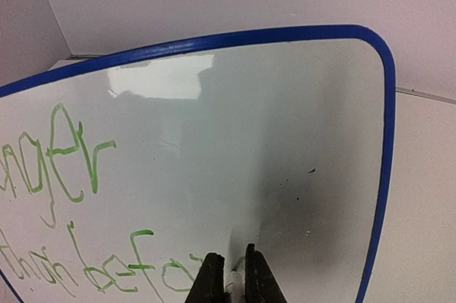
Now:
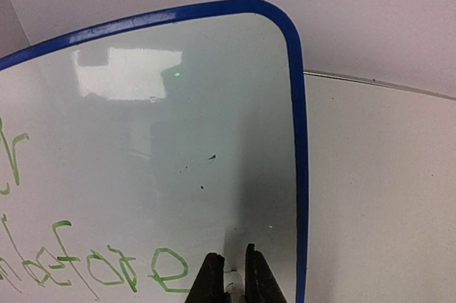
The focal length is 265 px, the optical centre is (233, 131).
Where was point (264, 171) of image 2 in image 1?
[353, 182]
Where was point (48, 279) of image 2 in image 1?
[112, 285]
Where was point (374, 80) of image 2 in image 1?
[413, 90]
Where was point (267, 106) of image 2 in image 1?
[364, 123]
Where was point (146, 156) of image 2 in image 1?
[249, 168]
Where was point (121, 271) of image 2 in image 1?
hidden
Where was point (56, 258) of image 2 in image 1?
[127, 266]
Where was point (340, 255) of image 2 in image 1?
[386, 259]
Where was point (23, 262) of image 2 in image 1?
[85, 269]
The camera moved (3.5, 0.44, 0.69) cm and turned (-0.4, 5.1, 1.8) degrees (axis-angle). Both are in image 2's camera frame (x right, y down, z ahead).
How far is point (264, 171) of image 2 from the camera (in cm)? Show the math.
In image 1: (353, 182)
Lens distortion: too large to triangulate
Depth by eye: about 11.7 cm
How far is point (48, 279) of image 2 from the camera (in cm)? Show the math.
In image 1: (112, 285)
Lens distortion: too large to triangulate
Depth by eye: about 13.0 cm
